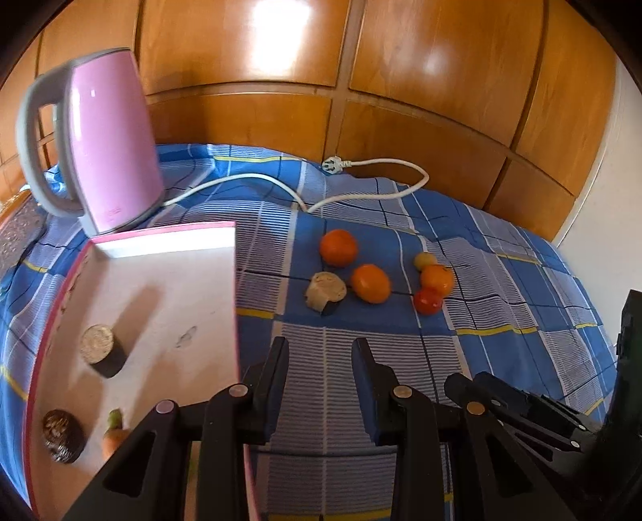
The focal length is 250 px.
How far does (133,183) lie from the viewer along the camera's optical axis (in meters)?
0.220

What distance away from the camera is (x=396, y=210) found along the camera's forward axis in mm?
361

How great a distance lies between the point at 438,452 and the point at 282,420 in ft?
0.395

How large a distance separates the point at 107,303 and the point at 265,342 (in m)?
0.164

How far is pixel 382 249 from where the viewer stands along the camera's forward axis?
11.37 inches

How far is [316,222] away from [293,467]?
24.4cm

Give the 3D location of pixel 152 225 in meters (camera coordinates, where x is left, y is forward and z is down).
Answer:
(0.200, 0.242, -0.065)

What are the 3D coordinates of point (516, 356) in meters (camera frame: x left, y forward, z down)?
(-0.227, 0.205, 0.089)

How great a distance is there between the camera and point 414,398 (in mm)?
73

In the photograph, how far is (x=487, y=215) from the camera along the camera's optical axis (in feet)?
1.438

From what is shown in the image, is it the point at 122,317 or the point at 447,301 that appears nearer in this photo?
the point at 122,317

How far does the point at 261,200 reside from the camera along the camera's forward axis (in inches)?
11.36

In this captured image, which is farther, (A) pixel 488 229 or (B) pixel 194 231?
(A) pixel 488 229

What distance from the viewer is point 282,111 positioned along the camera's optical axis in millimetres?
344

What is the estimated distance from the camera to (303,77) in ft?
0.985

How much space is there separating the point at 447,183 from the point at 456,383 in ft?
1.444

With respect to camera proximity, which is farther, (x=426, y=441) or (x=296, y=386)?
(x=296, y=386)

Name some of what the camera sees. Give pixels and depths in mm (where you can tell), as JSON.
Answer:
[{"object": "pink kettle", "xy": [104, 148]}, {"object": "carrot", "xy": [114, 437]}, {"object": "blue checked cloth", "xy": [361, 329], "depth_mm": 211}, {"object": "pink-rimmed box", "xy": [200, 290], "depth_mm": 202}, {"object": "round cake", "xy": [101, 349]}, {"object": "small yellowish fruit", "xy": [425, 260], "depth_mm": 268}]
